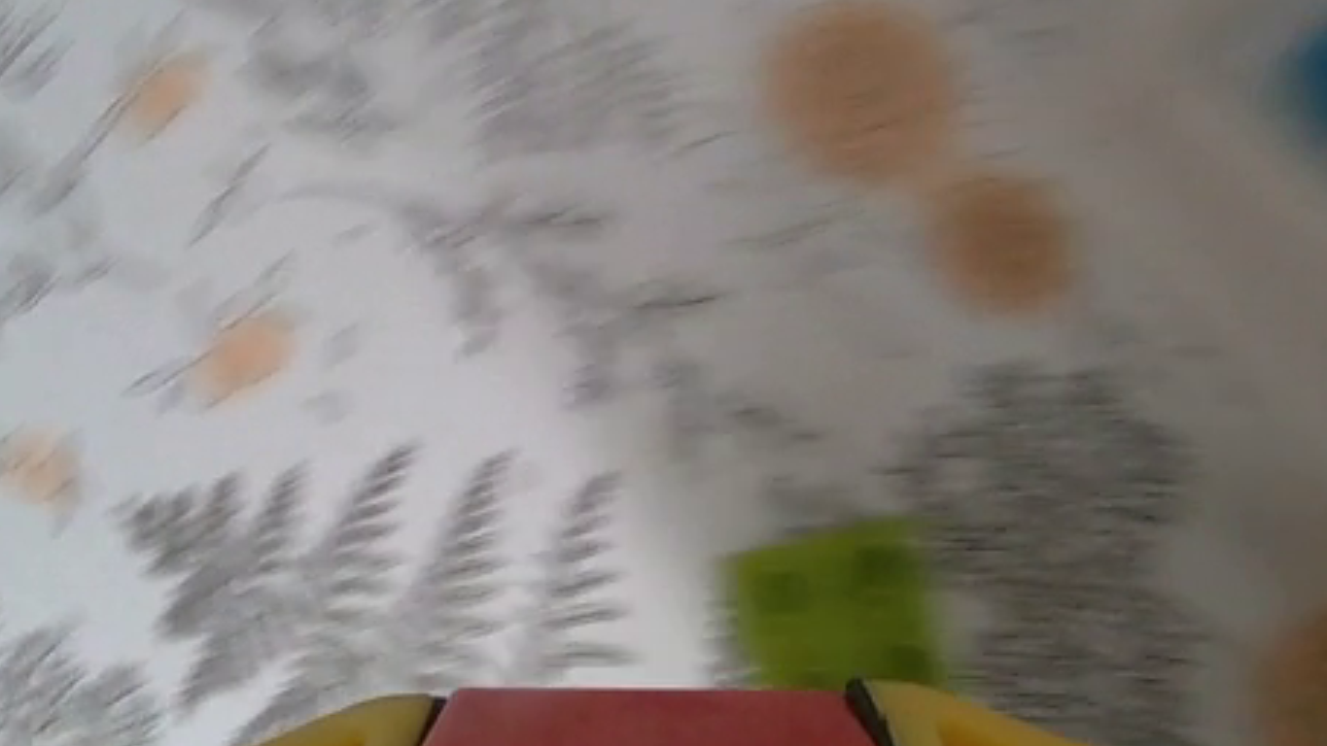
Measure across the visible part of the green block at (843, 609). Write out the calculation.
Real size ≈ 3.2 cm
Endpoints: (737, 623), (934, 598)
Size in pixels = √((934 - 737)² + (623 - 598)²) = 199 px
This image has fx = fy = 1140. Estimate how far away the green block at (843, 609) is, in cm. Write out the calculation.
Depth = focal length · real size / size in pixels = 1140 · 3.2 / 199 = 18.3 cm
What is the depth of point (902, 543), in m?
0.188
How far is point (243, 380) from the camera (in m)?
0.215
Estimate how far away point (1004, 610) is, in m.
0.203
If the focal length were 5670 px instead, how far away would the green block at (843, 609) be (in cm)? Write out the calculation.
Depth = focal length · real size / size in pixels = 5670 · 3.2 / 199 = 91.2 cm
